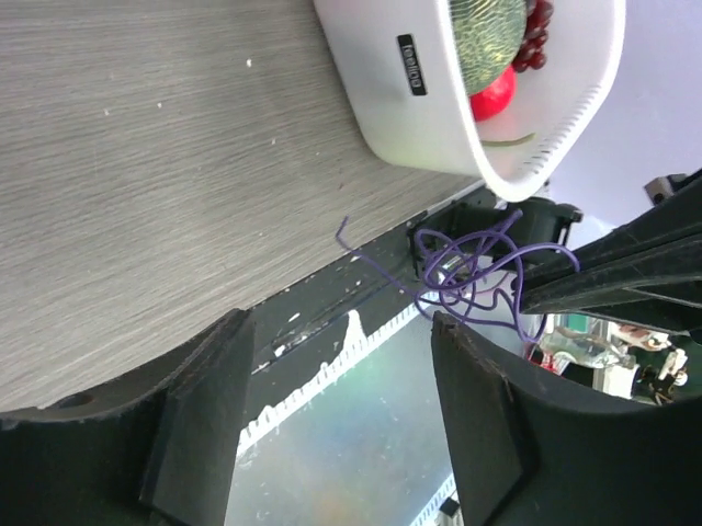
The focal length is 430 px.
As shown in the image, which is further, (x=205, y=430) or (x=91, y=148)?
(x=91, y=148)

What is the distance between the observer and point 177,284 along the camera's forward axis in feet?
1.057

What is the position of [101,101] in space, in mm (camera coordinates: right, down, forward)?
(-156, -102, 265)

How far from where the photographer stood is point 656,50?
0.600 m

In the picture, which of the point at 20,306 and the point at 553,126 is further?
the point at 553,126

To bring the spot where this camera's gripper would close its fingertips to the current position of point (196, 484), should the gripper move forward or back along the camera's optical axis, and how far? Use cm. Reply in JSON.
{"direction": "back", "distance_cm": 5.8}

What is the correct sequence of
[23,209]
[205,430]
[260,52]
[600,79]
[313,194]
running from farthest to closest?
[600,79]
[313,194]
[260,52]
[23,209]
[205,430]

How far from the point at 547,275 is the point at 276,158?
26.1 centimetres

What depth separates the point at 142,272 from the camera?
0.302 m

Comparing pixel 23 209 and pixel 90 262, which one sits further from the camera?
pixel 90 262

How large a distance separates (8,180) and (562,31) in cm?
56.2

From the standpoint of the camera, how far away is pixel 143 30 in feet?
0.899

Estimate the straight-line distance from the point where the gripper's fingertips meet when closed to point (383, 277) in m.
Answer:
0.348

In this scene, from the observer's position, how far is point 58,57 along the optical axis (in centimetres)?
24.6

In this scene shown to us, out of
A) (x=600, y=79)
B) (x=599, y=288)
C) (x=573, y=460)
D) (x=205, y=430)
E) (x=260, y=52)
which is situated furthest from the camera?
(x=600, y=79)

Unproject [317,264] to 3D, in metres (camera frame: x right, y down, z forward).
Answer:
(-0.033, -0.001, 0.420)

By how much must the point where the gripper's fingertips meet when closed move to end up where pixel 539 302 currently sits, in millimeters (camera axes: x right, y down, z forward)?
(76, -4, 16)

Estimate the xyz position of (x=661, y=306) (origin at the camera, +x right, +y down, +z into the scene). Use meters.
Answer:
(0.130, 0.017, 0.179)

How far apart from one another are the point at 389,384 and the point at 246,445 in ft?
0.674

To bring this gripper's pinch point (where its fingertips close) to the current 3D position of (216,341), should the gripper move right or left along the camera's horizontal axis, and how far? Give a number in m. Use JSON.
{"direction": "left", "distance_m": 0.031}

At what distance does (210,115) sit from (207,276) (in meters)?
0.122

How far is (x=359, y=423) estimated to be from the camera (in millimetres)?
510

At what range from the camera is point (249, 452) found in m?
0.399

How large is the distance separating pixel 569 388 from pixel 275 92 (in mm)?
335

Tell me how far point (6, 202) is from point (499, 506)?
0.287 m

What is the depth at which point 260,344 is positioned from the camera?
389 mm

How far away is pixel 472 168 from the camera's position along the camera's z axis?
0.335 metres
